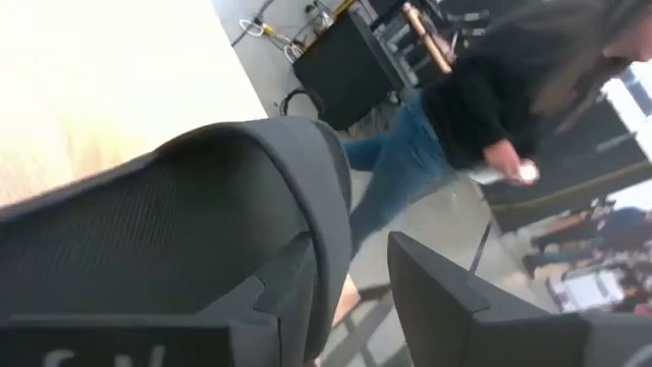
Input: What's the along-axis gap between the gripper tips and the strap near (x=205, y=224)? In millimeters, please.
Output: I'd say 32 millimeters.
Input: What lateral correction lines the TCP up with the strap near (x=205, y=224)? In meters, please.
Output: Should be 0.062 meters left.
